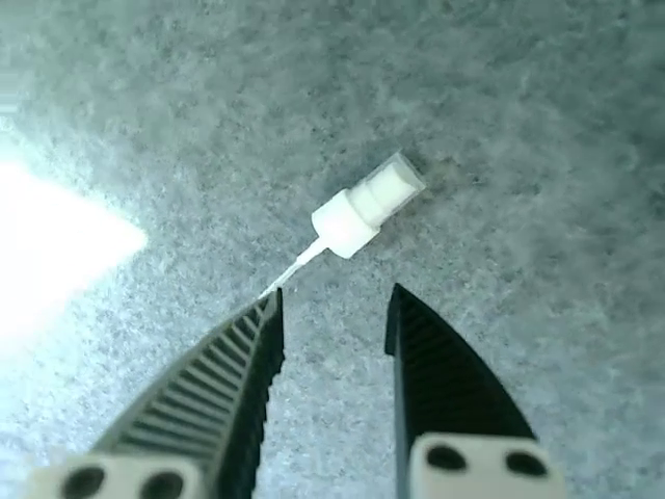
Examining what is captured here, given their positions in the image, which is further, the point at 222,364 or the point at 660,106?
the point at 660,106

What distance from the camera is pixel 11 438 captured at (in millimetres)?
284

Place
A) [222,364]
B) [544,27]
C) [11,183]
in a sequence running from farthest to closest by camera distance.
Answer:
[11,183] > [544,27] > [222,364]

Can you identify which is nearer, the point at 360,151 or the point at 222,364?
the point at 222,364

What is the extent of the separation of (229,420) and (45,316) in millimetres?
209

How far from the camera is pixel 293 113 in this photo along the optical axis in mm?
189

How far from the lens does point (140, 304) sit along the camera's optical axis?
233 mm

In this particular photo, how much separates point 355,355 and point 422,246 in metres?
0.061

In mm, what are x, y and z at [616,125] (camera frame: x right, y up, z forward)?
(101, 46, 167)

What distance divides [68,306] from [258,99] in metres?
0.149

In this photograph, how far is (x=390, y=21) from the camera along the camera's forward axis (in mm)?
172

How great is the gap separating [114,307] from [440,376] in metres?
0.192

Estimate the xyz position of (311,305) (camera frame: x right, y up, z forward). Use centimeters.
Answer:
(-1.0, -2.3, 21.3)

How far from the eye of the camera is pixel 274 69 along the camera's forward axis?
0.186 meters

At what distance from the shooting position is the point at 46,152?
0.219 metres

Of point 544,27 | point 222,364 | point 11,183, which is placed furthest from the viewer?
point 11,183

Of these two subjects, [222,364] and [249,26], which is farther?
[249,26]

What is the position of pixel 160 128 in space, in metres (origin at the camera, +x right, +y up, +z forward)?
(-0.074, 0.054, 0.203)

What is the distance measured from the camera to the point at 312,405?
231mm

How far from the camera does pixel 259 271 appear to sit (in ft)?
0.698

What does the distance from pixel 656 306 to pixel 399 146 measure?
0.386ft

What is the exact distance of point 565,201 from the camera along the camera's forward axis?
178mm

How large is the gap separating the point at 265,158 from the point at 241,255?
4.5cm
